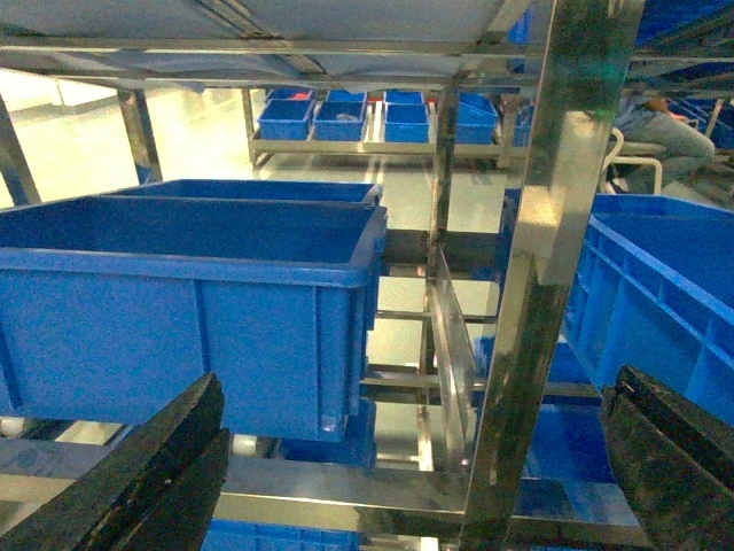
Centering the tool tip on the blue box seen at (133,295) calls for a sideways translation of 212 mm to the left.
The forward distance from the fingertips along the approach axis to the blue box seen at (133,295) is 262 mm.
